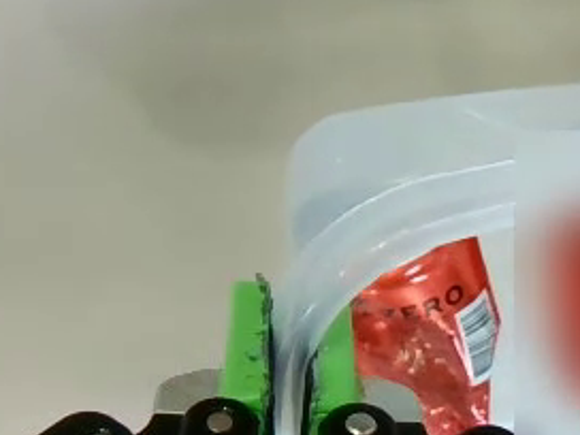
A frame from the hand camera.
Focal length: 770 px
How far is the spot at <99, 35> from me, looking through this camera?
34.7 cm
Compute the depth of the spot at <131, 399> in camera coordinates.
44.1 cm
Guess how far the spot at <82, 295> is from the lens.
40.7 cm
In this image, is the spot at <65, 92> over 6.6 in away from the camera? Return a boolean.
True
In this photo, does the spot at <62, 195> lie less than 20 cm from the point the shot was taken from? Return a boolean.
False
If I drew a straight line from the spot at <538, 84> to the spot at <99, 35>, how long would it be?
22.4 cm
